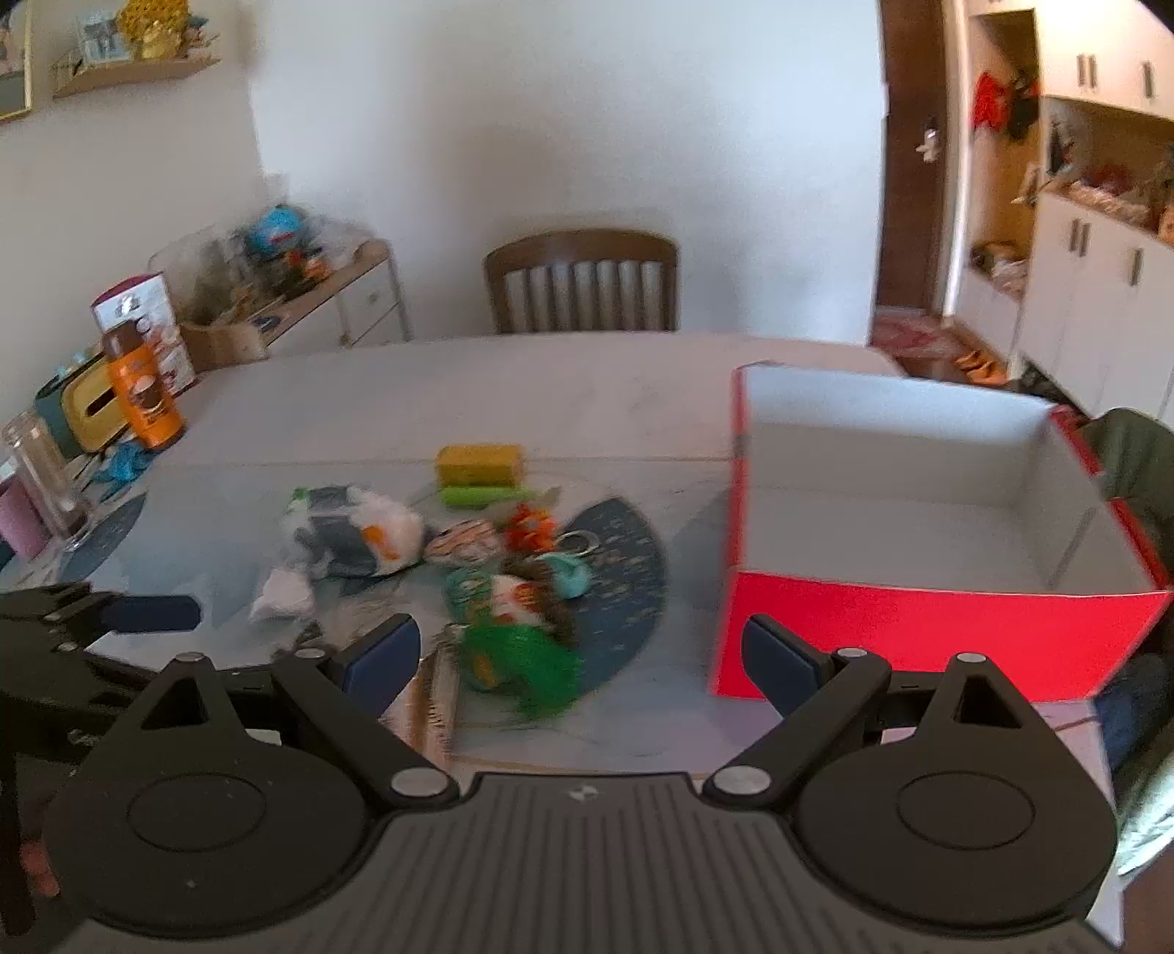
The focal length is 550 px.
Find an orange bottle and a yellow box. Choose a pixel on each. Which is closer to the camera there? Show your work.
Orange bottle: at (136, 379), depth: about 54.8 cm
Yellow box: at (462, 465), depth: about 45.1 cm
Compare the depths: 45.1 < 54.8
Closer to the camera: yellow box
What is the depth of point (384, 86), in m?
1.027
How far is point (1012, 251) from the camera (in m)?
1.957
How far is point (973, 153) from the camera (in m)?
1.895
